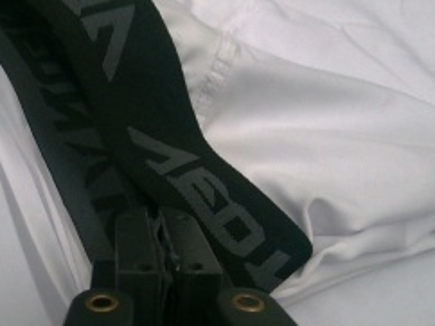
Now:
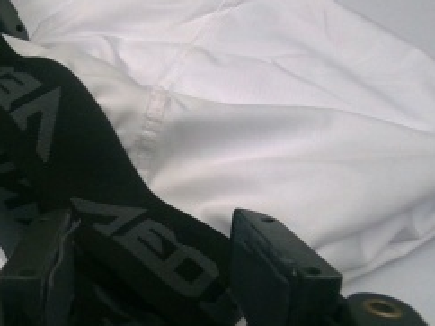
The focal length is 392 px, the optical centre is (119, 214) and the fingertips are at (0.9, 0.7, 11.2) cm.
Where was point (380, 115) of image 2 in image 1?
out of view
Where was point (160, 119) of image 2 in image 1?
[230, 63]
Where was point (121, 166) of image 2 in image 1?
[181, 106]
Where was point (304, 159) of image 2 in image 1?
[366, 135]
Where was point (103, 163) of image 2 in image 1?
[165, 97]
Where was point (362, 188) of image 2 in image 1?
[414, 176]
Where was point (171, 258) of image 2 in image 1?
[222, 213]
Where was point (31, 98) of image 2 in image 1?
[104, 8]
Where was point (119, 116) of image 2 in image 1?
[188, 51]
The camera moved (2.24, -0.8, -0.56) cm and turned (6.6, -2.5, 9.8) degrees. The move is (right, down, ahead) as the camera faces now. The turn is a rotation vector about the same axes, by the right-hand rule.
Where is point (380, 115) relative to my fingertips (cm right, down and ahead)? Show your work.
Same point in image 1: out of view, so can't triangulate
Estimated depth ≈ 18.1 cm
Right of the camera ≈ 12.2 cm
Down from the camera ≈ -4.6 cm
Offset = (right, down, depth) − fingertips = (12.2, -4.6, 18.1) − (0.9, 0.7, 11.2) = (11.3, -5.3, 6.9) cm
Is that point where the fingertips would close? no
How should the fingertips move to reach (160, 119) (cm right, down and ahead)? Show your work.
Same point in image 1: (230, 63)
Lens distortion: small
Corrected for the turn = (230, 63) rotated by (-6.6, 2.5, -9.8) degrees = (221, 94)
Parallax in x = 221 − 160 = 61 px
Pixels from centre = 221 − 119 = 102 px
Depth = (focal length × move right − pixels from centre × move ahead) / parallax = (392 × 2.24 − 102 × (-0.56)) / 61 = (878.08 − (-57.12)) / 61 = 935.2 / 61 = 15.3 cm
Right of the camera = (x − centre x) × depth / focal length = (160 − 119) × 15.3 / 392 = 1.6 cm
Down from the camera = (y − centre y) × depth / focal length = (119 − 214) × 15.3 / 392 = -3.7 cm
Offset = (right, down, depth) − fingertips = (1.6, -3.7, 15.3) − (0.9, 0.7, 11.2) = (0.7, -4.4, 4.1) cm
Is that point where the fingertips would close? no
